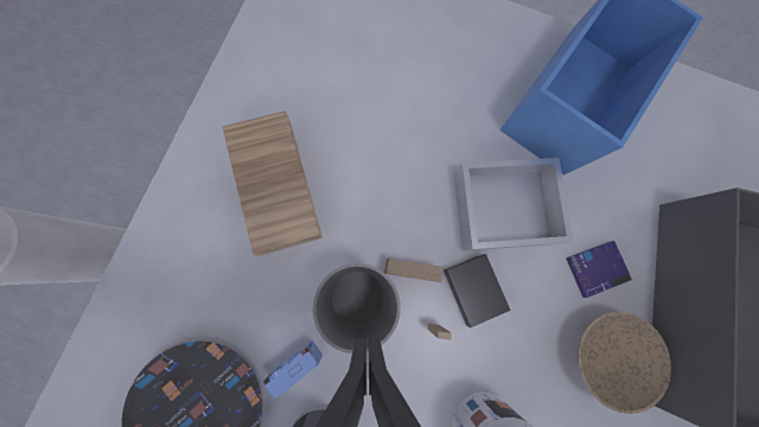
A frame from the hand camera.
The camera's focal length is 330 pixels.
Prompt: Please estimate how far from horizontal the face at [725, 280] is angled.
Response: 90°

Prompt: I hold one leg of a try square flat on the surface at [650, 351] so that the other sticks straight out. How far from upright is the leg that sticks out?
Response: 46°

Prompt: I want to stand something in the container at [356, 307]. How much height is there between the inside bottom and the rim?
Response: 0.11 m

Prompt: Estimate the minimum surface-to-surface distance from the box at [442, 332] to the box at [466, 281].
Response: 0.03 m

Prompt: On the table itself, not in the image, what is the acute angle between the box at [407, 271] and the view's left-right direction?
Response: 9°

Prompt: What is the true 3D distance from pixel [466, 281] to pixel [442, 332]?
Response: 0.07 m

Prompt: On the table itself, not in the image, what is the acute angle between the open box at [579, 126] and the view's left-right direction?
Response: 53°

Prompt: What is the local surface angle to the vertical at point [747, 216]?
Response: 0°

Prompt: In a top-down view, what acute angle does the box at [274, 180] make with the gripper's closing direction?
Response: 74°

